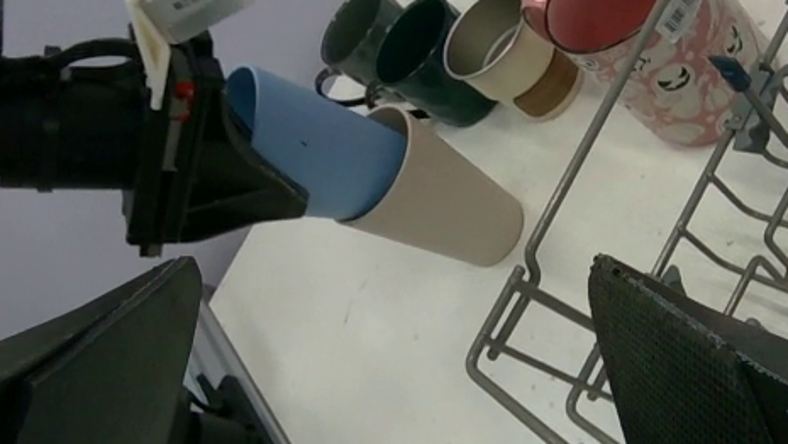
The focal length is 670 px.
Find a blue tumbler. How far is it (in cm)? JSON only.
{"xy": [343, 156], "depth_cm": 39.1}
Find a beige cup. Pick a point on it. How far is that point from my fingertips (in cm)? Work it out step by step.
Where the fingertips would meet: pixel (390, 256), depth: about 14.9 cm
Beige cup: pixel (444, 207), depth: about 43.6 cm
Forward = object depth - fingertip depth = 43.6 - 14.9 = 28.7 cm
Right of the fingertips: about 3.3 cm
Down from the fingertips: about 0.3 cm
Straight-line distance = sqrt(forward^2 + right^2 + down^2) = sqrt(28.7^2 + 3.3^2 + 0.3^2) = 28.9 cm
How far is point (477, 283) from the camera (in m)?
0.50
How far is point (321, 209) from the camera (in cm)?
39.9
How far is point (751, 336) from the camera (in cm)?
9.3
